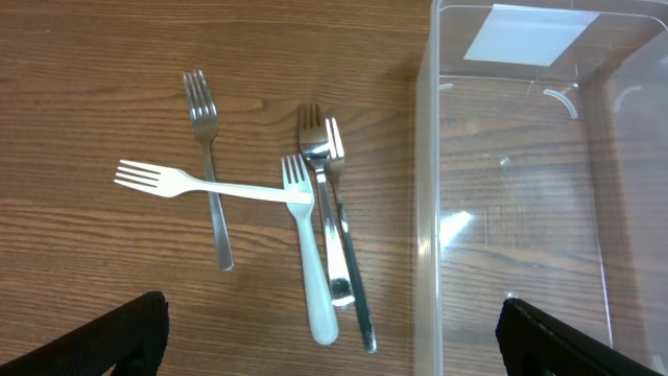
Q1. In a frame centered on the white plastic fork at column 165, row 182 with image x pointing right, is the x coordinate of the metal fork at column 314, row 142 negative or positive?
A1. positive

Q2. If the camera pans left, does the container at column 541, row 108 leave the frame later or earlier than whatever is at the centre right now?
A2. earlier

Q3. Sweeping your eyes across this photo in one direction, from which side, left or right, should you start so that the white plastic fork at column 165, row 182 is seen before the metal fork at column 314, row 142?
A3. left

